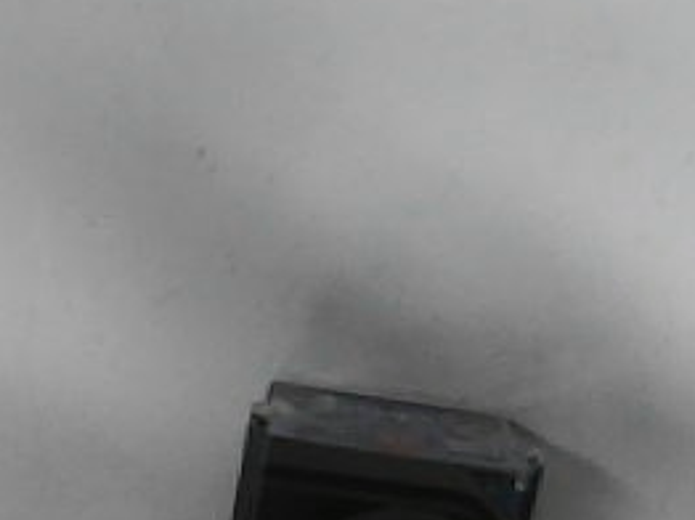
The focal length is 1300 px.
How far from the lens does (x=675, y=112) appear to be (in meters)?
0.171

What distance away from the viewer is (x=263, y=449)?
14.8cm

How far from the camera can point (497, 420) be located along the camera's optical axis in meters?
0.175

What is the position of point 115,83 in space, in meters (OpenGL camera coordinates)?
(-0.029, 0.022, -0.167)

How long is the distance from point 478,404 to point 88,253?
0.183 ft

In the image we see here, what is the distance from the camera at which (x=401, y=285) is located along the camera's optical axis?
17.3cm

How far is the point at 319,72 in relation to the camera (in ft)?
0.552

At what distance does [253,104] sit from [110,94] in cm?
1.8

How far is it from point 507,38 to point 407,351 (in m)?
0.043

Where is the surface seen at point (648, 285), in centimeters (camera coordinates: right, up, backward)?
(4.0, -0.3, -17.4)

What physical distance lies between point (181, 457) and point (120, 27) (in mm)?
57

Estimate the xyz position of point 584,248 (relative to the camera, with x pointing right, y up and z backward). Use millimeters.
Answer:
(32, 2, -173)

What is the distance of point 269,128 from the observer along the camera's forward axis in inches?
6.66

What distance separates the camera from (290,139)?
16.9 centimetres

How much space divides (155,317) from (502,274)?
0.153 ft

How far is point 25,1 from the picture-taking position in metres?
0.165

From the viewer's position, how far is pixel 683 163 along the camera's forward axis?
17.2cm
